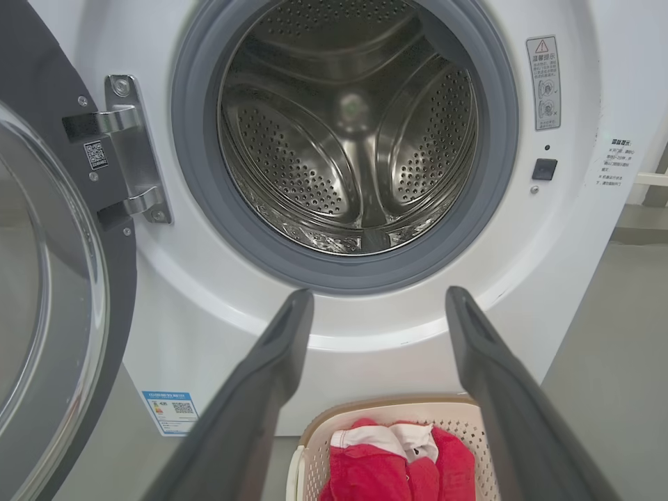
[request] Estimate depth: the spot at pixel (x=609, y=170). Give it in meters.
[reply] 0.311 m
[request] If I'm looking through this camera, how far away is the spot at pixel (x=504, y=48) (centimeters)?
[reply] 28.0 cm
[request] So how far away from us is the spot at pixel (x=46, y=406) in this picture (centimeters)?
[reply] 24.5 cm
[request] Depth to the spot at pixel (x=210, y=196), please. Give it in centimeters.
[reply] 38.5 cm
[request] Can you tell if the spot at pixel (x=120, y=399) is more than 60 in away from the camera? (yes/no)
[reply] no
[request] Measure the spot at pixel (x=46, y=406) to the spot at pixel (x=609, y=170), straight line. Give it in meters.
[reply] 0.515 m
